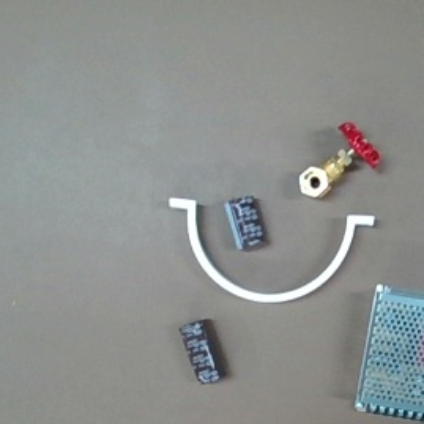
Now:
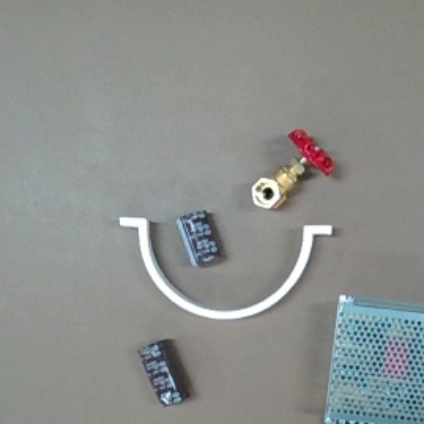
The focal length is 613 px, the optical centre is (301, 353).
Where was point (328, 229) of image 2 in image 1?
[370, 220]
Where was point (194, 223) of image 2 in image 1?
[242, 207]
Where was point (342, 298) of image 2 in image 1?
[380, 287]
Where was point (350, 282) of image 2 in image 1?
[388, 273]
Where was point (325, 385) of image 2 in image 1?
[358, 371]
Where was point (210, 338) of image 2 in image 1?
[250, 319]
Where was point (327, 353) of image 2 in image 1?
[361, 340]
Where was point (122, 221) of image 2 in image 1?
[171, 202]
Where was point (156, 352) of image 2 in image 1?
[197, 330]
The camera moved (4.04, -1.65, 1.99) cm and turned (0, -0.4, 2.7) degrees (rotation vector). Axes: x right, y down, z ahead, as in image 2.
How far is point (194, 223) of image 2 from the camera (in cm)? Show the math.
Same point in image 1: (242, 207)
Lens distortion: small
Without the rotation = (242, 207) rotated by (0, 0.4, -2.7) degrees = (240, 210)
Parallax in x = 240 - 194 = 46 px
Pixels from centre = 240 - 301 = -61 px
Depth = (focal length * move right - pixels from centre * move ahead) / parallax = (613 * 4.04 - (-61) * 1.99) / 46 = (2476.52 - (-121.39)) / 46 = 2597.91 / 46 = 56.5 cm
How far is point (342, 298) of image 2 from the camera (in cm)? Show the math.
Same point in image 1: (380, 287)
Lens distortion: small
Without the rotation = (380, 287) rotated by (0, 0.4, -2.7) degrees = (381, 283)
Parallax in x = 381 - 342 = 39 px
Pixels from centre = 381 - 301 = 80 px
Depth = (focal length * move right - pixels from centre * move ahead) / parallax = (613 * 4.04 - 80 * 1.99) / 39 = (2476.52 - 159.2) / 39 = 2317.32 / 39 = 59.4 cm
